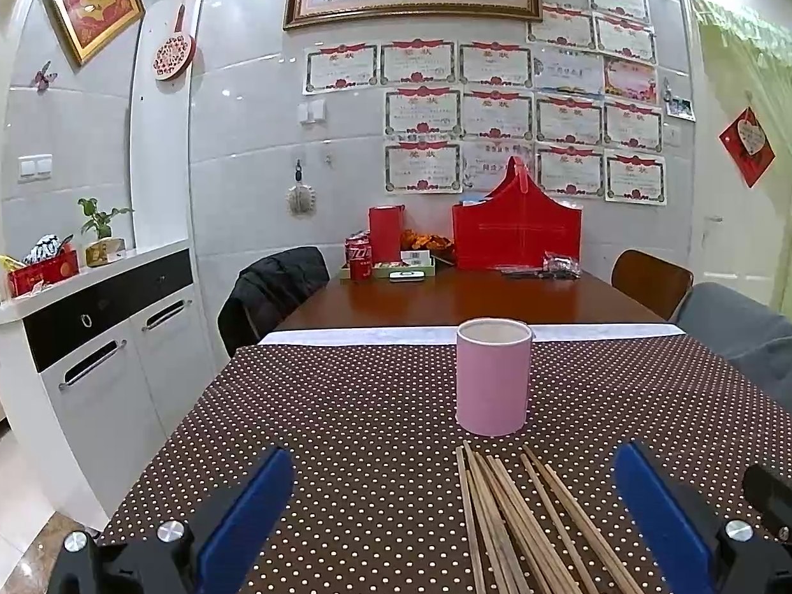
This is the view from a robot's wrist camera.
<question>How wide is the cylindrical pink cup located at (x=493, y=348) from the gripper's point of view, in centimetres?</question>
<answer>7.5 cm</answer>
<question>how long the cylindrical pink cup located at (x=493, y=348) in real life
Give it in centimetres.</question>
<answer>12.7 cm</answer>
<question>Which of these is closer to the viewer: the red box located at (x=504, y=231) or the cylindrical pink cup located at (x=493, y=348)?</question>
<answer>the cylindrical pink cup</answer>
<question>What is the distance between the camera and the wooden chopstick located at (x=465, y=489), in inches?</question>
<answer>12.8 in</answer>
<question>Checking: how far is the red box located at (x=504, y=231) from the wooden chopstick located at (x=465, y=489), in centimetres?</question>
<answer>103.9 cm</answer>
